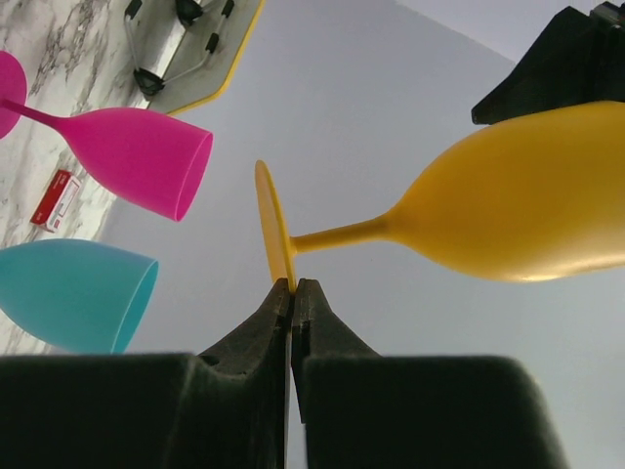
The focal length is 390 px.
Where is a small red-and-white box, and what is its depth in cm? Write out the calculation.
Location: (63, 188)
Edges: (41, 228), (71, 174)
Size in the image = sqrt((71 - 41)^2 + (228 - 174)^2) = 62 px
Real size ≈ 6.9 cm
Distance = focal length * real size / size in the image = 390 * 6.9 / 62 = 43.4 cm
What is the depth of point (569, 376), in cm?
83.8
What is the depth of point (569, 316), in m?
0.851
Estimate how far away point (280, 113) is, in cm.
77.9
